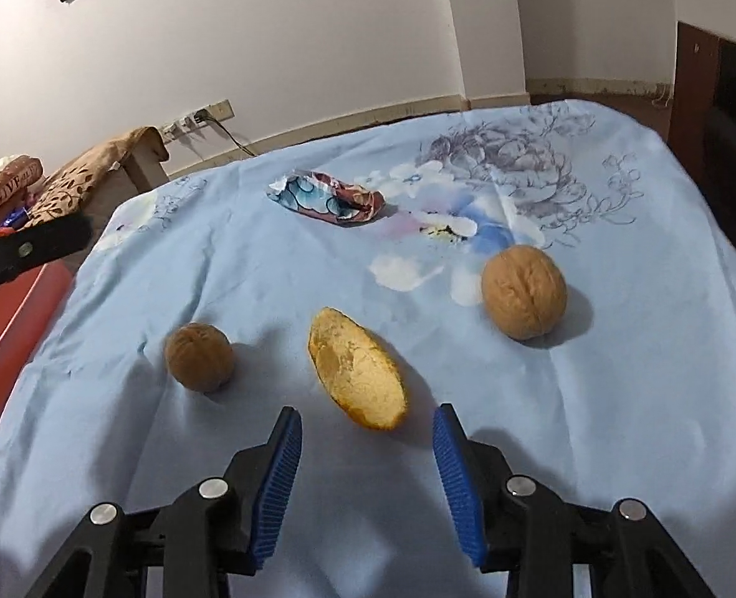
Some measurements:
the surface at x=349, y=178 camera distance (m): 0.278
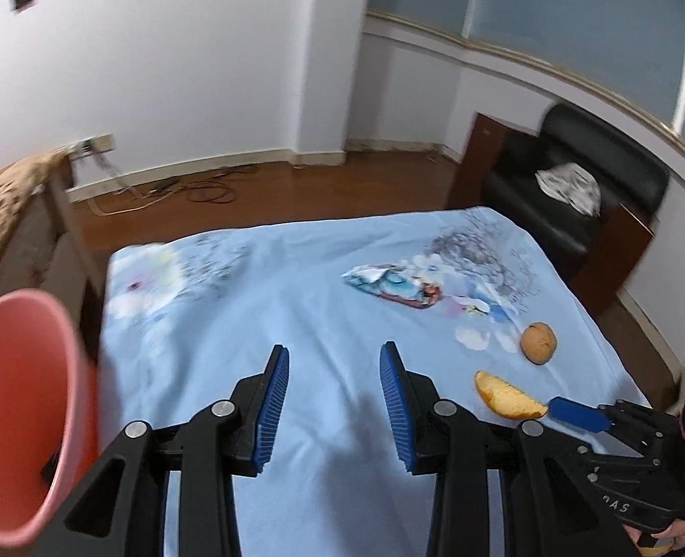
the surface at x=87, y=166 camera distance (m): 1.031
